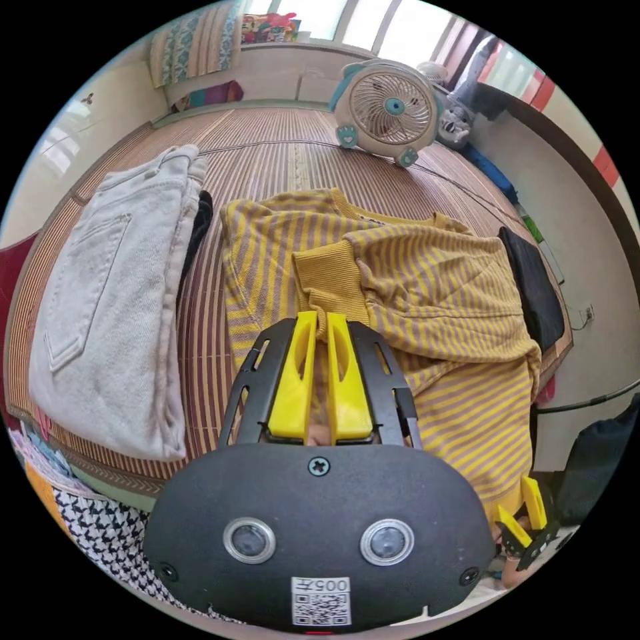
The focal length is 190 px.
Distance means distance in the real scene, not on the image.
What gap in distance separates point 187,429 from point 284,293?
17.3cm

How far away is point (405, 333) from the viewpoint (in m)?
0.188

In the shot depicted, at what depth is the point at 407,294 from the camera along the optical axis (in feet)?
0.687

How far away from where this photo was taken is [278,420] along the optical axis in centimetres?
6.5

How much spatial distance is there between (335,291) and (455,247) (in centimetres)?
24.5

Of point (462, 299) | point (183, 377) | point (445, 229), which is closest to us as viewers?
point (183, 377)

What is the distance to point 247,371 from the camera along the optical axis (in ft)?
0.268

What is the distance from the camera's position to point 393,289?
0.200 metres

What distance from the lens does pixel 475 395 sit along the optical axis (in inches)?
7.95

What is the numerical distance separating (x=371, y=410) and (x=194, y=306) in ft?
0.641

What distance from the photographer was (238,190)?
0.234 m

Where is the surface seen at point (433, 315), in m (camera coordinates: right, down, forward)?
(0.140, -0.012, 0.209)

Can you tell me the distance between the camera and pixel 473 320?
0.729 feet

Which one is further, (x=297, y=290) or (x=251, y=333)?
(x=297, y=290)

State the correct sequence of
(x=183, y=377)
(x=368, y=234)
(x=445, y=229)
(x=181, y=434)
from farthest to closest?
1. (x=445, y=229)
2. (x=368, y=234)
3. (x=183, y=377)
4. (x=181, y=434)

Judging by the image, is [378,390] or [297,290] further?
[297,290]

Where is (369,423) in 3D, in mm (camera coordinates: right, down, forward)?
(18, 38, 65)

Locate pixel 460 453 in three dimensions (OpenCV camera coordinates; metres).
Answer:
(0.181, 0.168, 0.168)

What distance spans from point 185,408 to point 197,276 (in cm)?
14.4

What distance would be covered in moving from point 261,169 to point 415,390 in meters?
0.417

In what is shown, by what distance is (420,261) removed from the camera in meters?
0.229

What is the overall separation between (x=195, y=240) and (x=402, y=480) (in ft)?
0.865

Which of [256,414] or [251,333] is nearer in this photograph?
[256,414]
